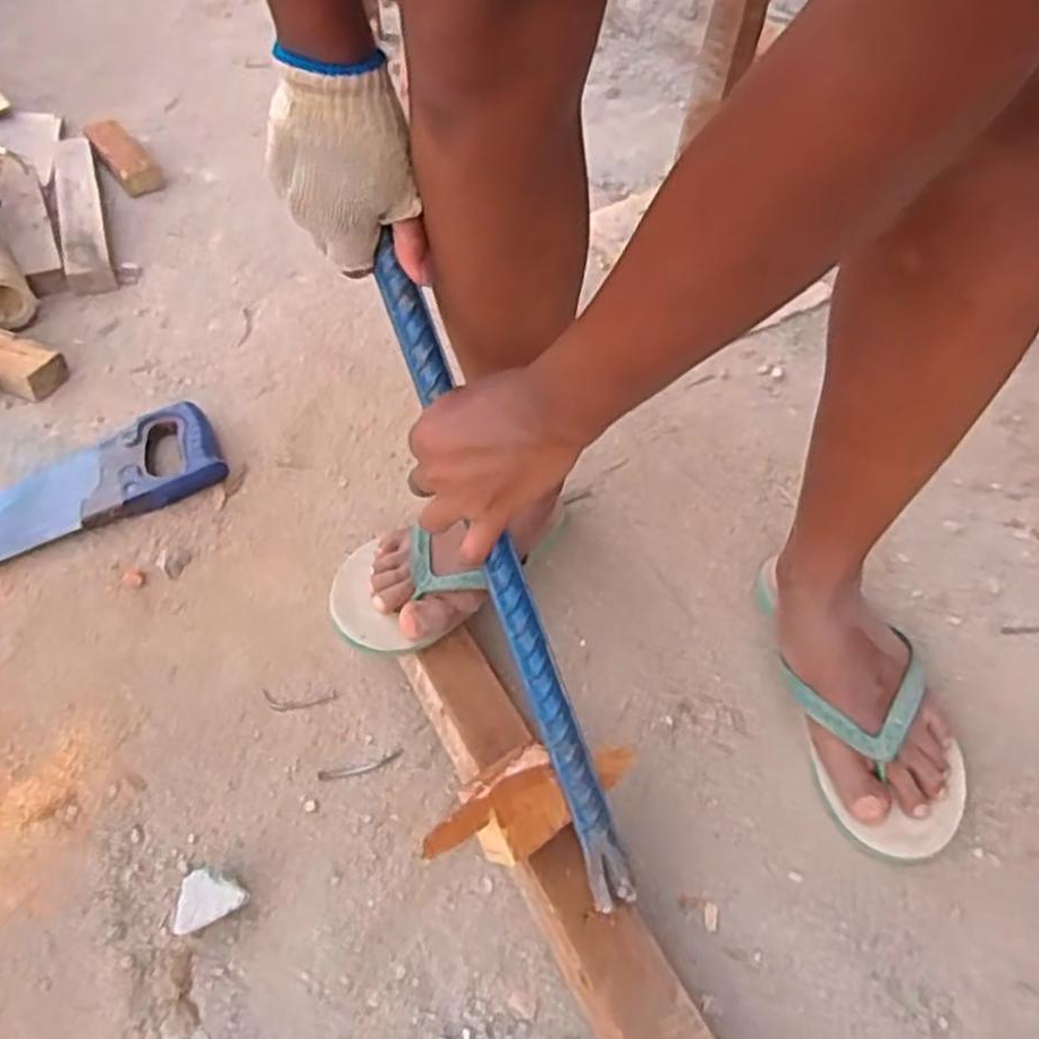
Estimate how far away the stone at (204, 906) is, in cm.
58.8
